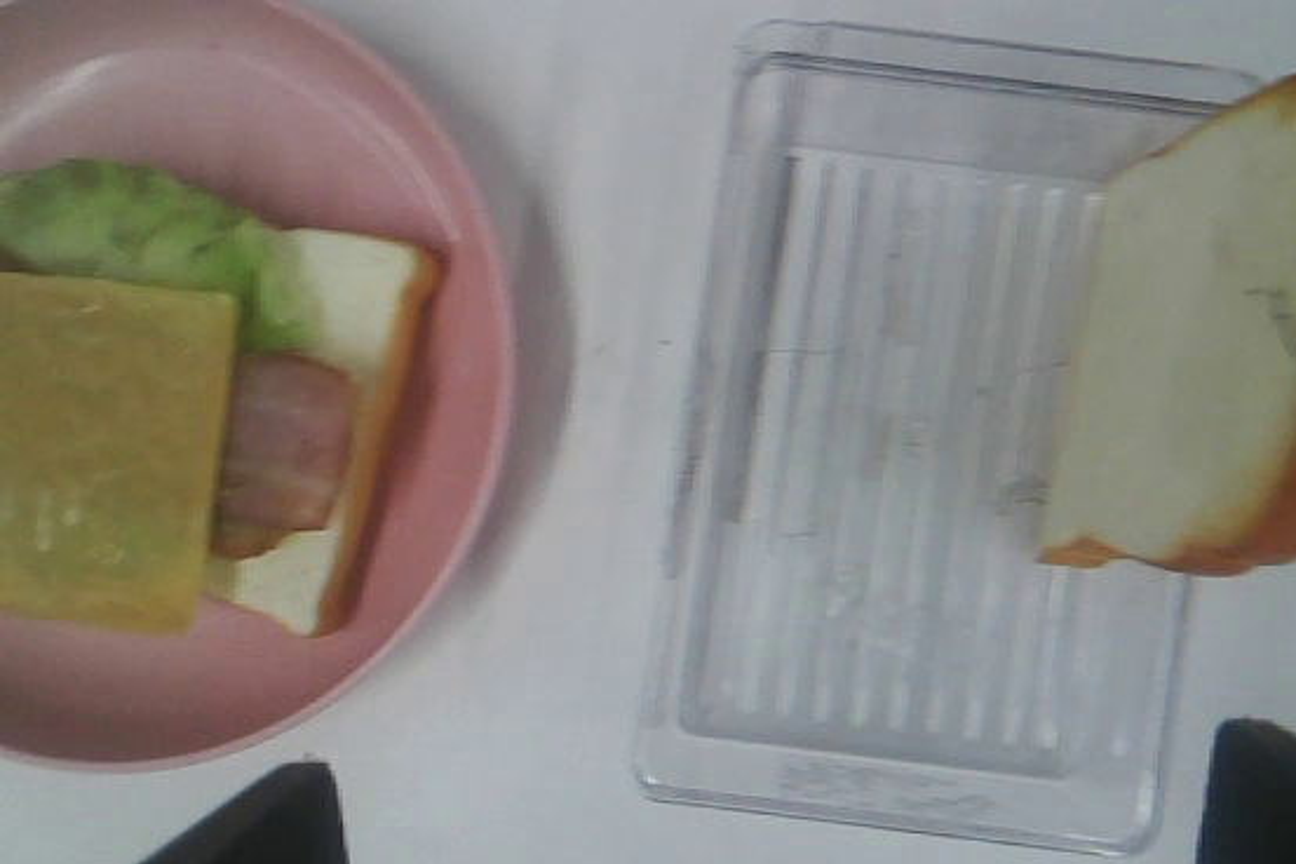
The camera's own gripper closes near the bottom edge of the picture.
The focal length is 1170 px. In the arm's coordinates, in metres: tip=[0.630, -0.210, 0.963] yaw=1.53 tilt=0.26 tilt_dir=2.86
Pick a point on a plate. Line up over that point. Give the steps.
Plate: at (252, 99)
Going straight down, the gripper lands at: (685, 541)
Offset right in the image ≈ -0.119 m
Offset up in the image ≈ 0.123 m
Image right, in the arm's axes = (cos(yaw), sin(yaw)) = (cos(1.53), sin(1.53)) = (0.041, 0.999)
Image up, in the arm's axes = (-sin(yaw), cos(yaw)) = (-0.999, 0.041)
Move = offset right × image right + offset up × image up = -0.119 × (0.041, 0.999) + 0.123 × (-0.999, 0.041) = (-0.128, -0.114) m
New position = tip + move = (0.630, -0.210) + (-0.128, -0.114) = (0.502, -0.324) m
Distance to move = √((-0.128)² + (-0.114)²) = 0.171 m
Lined up before moving (within 0.02 m)? 0.171 ≥ 0.02, so no
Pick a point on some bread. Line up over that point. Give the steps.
Bread: at (1271, 257)
Going straight down, the gripper lands at: (685, 541)
Offset right in the image ≈ 0.109 m
Offset up in the image ≈ 0.071 m
Image right, in the arm's axes = (cos(yaw), sin(yaw)) = (cos(1.53), sin(1.53)) = (0.041, 0.999)
Image up, in the arm's axes = (-sin(yaw), cos(yaw)) = (-0.999, 0.041)
Move = offset right × image right + offset up × image up = 0.109 × (0.041, 0.999) + 0.071 × (-0.999, 0.041) = (-0.066, 0.112) m
New position = tip + move = (0.630, -0.210) + (-0.066, 0.112) = (0.564, -0.098) m
Distance to move = √((-0.066)² + 0.112²) = 0.130 m
Lined up before moving (within 0.02 m)? 0.130 ≥ 0.02, so no
